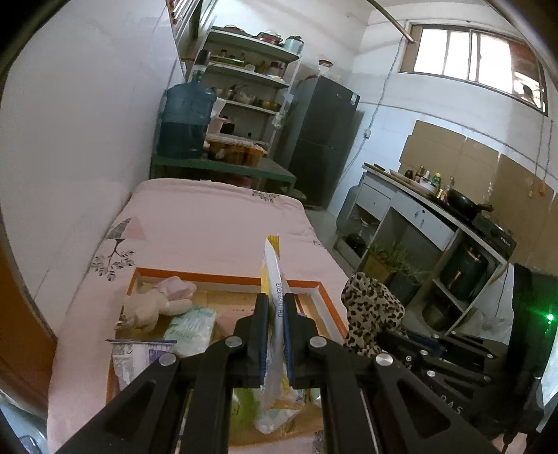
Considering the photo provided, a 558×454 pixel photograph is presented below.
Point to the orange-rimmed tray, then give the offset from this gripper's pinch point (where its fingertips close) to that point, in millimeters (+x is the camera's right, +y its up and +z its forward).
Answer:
(223, 279), offset (-77, -18, 173)

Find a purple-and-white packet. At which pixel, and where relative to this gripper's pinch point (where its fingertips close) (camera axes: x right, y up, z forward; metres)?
[140, 360], offset (-0.125, -0.071, 0.015)

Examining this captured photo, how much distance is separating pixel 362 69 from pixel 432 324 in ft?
9.36

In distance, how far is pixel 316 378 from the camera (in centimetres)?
6.5

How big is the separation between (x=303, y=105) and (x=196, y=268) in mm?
2141

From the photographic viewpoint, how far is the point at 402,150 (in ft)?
5.42

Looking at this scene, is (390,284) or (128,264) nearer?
(128,264)

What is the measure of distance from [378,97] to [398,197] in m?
1.51

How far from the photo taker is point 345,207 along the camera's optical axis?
6.214 ft

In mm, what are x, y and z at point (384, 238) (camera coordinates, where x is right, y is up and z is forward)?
(775, 37, 1403)

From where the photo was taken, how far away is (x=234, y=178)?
4.948 ft

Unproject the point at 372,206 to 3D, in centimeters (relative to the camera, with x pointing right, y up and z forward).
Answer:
(68.7, 26.8, 141.6)

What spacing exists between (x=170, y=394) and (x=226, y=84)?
2.42 metres

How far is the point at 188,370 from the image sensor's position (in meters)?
0.06

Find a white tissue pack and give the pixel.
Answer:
[190,327]

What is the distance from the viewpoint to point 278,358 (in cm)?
9.7

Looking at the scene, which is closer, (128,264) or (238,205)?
(128,264)

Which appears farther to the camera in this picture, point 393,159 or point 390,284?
point 393,159

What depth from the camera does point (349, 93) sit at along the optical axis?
5.750ft

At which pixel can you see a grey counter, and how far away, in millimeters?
(419,206), 1057 millimeters

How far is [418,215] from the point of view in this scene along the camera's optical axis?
1065mm

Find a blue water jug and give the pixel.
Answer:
(185, 119)

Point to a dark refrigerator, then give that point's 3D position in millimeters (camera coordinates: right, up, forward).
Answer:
(321, 140), at (477, 1109, 2075)
